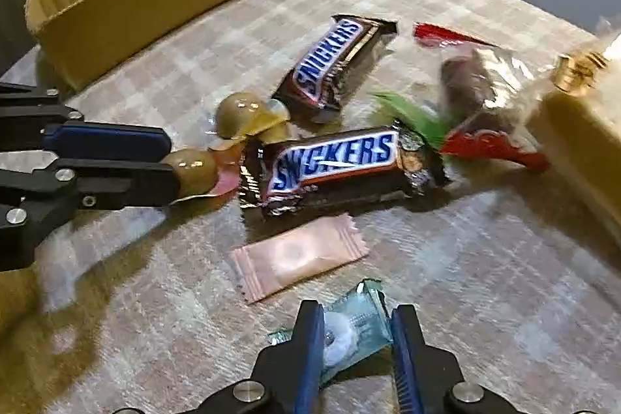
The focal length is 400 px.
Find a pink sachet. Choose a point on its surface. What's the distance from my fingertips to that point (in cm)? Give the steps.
Where the fingertips would meet: at (356, 324), depth ≈ 12.9 cm
Pink sachet: at (271, 265), depth ≈ 14.4 cm
Ahead = object depth - fingertip depth = 14.4 - 12.9 = 1.5 cm
Right of the fingertips ≈ -3.1 cm
Down from the fingertips ≈ -1.8 cm
Total distance = sqrt(ahead^2 + right^2 + down^2) = sqrt(1.5^2 + (-3.1)^2 + (-1.8)^2) = 3.9 cm
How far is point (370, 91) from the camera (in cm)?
19.6
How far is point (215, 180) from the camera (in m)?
0.162
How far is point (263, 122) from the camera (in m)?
0.166
